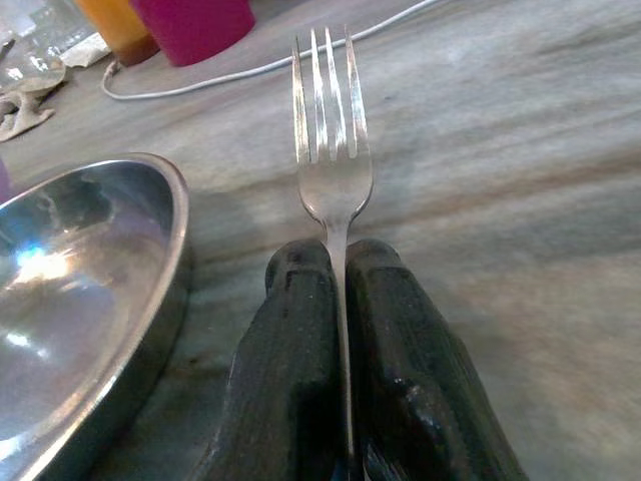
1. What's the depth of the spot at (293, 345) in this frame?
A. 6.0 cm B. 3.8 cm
A.
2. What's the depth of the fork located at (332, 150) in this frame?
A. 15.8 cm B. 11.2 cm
A.
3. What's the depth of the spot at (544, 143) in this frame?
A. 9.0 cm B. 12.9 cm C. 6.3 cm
B.
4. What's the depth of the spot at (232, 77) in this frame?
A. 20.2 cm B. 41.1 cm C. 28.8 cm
C.
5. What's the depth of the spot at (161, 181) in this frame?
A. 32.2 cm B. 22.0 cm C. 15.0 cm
C.
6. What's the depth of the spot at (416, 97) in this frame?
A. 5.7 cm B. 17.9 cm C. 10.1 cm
B.
